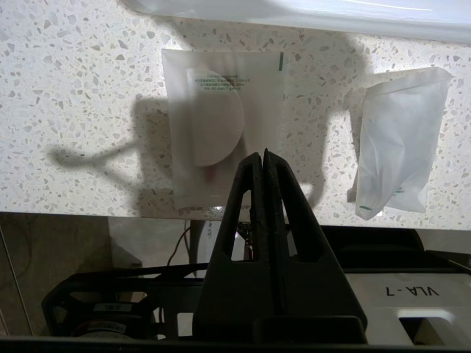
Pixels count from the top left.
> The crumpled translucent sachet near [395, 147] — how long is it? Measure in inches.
Around 3.2 in, longest side.
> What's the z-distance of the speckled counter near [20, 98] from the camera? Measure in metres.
Roughly 0.182 m from the viewpoint.
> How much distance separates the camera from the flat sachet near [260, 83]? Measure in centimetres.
It's 17.6 cm away.
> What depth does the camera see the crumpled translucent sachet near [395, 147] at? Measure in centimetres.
Maybe 17.9 cm.
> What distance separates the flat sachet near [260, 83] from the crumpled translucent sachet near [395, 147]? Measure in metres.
My estimate is 0.083 m.
